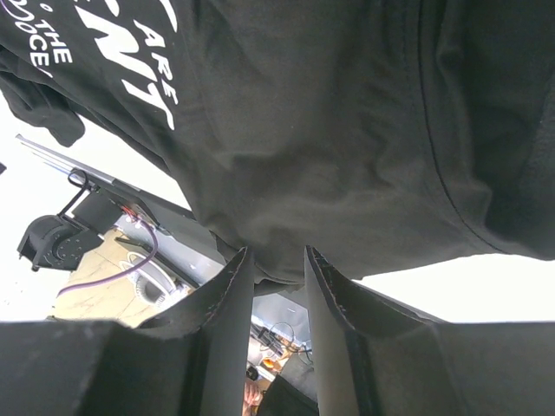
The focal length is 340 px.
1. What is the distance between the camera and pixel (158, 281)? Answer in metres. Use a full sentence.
The range from the camera to pixel (158, 281) is 0.864 metres.
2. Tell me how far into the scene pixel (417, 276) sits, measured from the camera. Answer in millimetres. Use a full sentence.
Pixel (417, 276) is at a depth of 255 millimetres.
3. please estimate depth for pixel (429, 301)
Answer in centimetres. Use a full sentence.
Pixel (429, 301) appears at a camera distance of 27.7 centimetres.
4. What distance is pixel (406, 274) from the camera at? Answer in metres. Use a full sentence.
In camera coordinates, pixel (406, 274) has a depth of 0.262 metres.
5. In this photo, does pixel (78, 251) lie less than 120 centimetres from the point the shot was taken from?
yes
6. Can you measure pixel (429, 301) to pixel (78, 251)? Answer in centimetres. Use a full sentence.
The direct distance between pixel (429, 301) and pixel (78, 251) works out to 49.9 centimetres.
